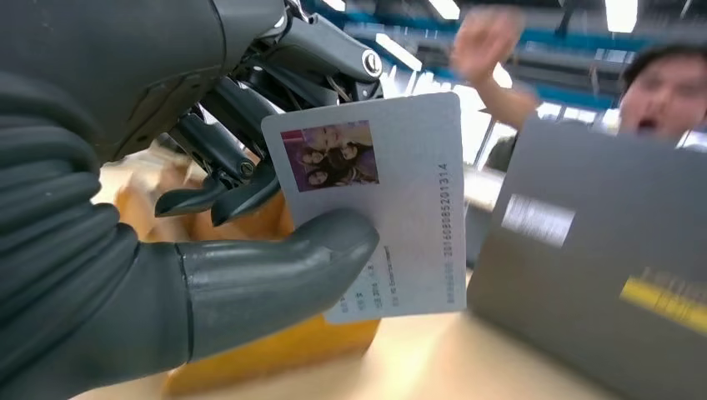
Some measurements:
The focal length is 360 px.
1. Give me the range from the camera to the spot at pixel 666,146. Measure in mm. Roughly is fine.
314 mm
